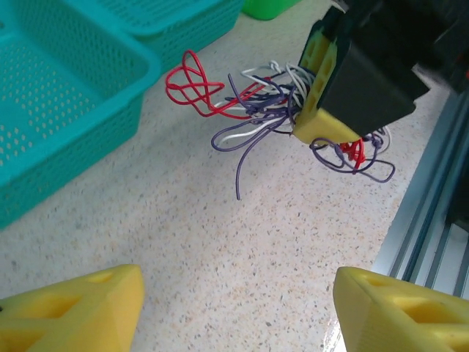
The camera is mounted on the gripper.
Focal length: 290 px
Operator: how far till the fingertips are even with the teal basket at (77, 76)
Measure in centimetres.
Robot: Approximately 35.0 centimetres.
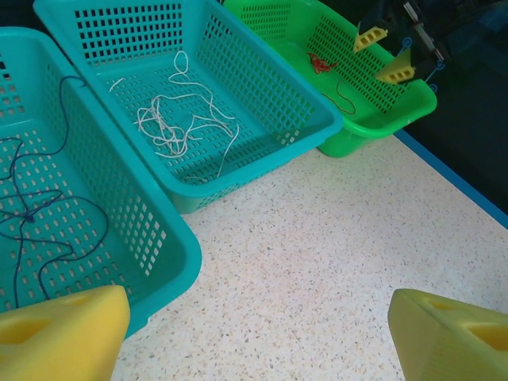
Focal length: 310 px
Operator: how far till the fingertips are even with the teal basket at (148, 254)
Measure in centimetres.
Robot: Approximately 16.3 centimetres.
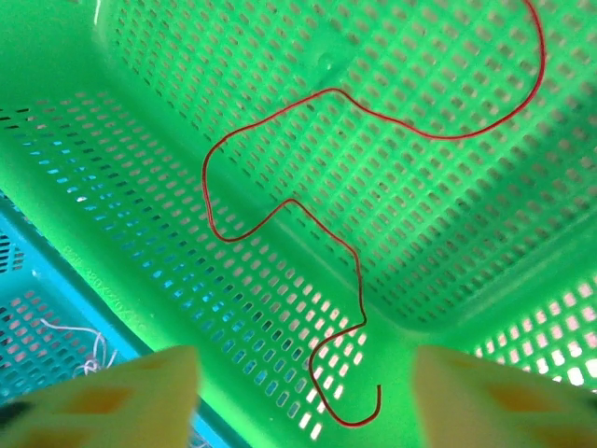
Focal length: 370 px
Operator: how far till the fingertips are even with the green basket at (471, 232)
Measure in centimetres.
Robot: Approximately 9.8 centimetres.
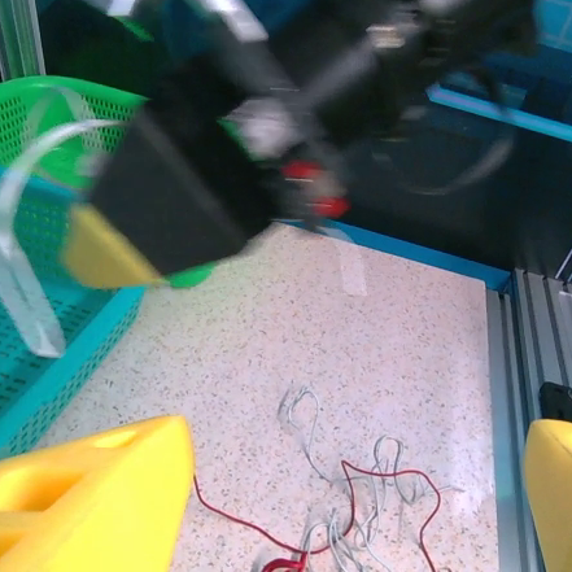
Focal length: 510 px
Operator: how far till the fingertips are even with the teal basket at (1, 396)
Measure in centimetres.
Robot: Approximately 24.1 centimetres.
